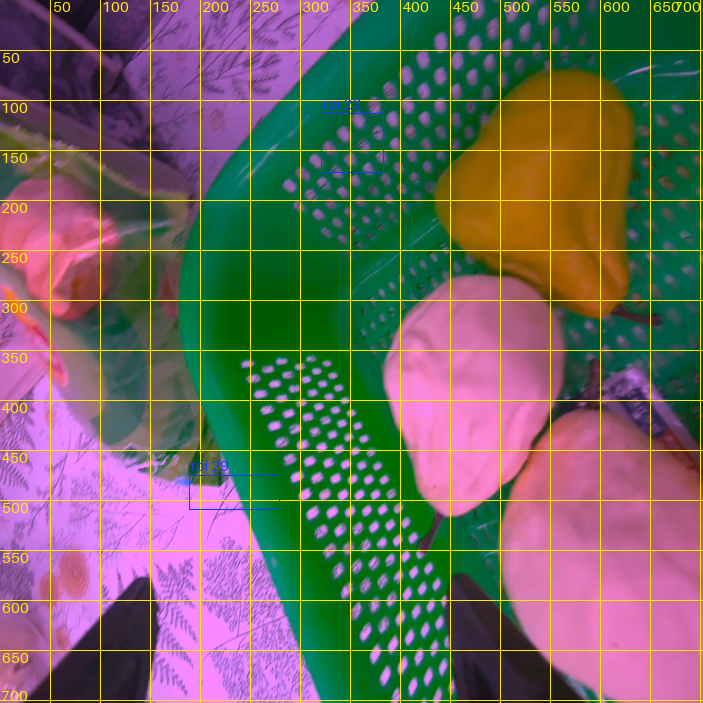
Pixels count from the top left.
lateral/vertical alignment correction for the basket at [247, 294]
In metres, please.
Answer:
left by 0.024 m, up by 0.026 m
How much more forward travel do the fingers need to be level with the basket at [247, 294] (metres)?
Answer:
around 0.125 m
